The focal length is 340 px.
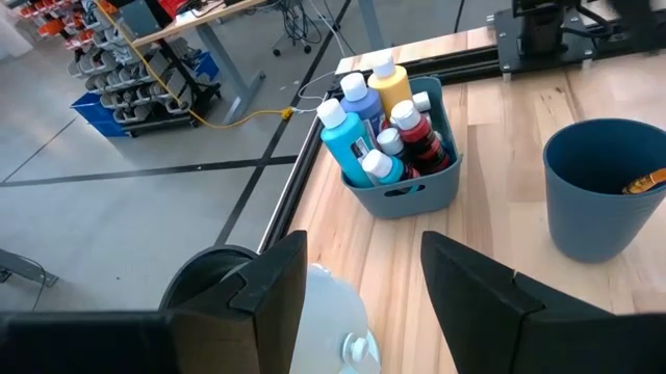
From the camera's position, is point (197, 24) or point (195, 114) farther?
point (195, 114)

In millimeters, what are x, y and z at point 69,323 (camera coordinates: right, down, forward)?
(-28, 14, 35)

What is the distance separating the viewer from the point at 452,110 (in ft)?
1.79

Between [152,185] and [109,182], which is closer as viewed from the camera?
[152,185]

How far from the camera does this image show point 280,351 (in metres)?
0.07

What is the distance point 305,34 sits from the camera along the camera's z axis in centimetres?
322.3

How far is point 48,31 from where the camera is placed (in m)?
2.58

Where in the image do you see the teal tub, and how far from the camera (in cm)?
(411,192), 39.2 cm

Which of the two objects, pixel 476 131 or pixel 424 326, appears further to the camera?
pixel 476 131

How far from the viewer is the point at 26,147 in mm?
3888

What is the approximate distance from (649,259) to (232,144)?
7.963 ft

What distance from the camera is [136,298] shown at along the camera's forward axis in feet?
5.74

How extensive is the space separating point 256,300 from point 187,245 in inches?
79.34

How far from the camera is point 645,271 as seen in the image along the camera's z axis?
0.998 feet

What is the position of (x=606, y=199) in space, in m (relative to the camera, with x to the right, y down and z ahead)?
(0.198, 0.007, 0.243)

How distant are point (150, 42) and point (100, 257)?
1441 millimetres

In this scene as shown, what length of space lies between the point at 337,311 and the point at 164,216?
2.21 metres

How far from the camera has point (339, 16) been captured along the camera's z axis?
130.89 inches
